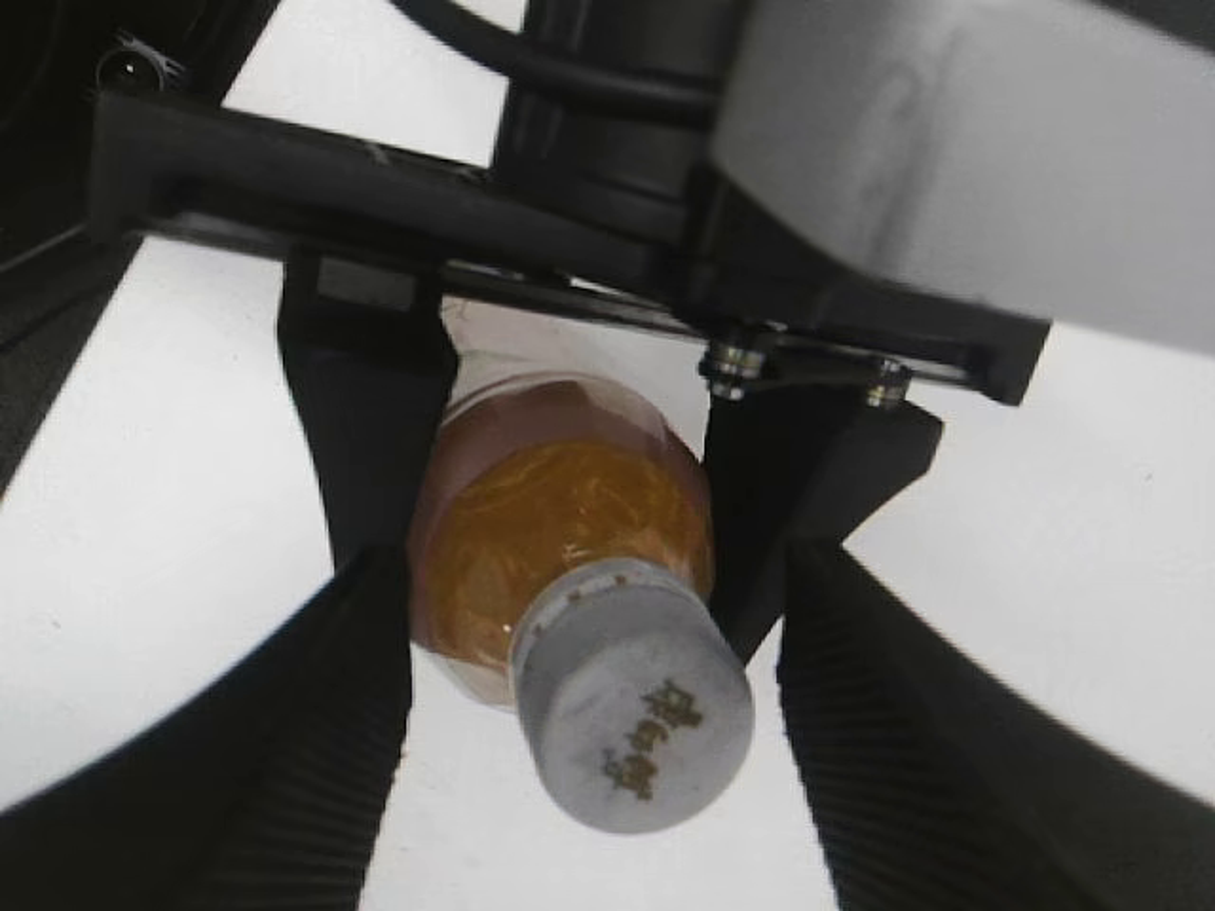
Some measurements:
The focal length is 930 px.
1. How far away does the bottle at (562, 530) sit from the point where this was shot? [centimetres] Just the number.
14.2
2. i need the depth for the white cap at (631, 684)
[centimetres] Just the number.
11.1
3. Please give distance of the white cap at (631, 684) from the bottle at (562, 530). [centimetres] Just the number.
3.6
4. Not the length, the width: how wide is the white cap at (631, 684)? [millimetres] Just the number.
28
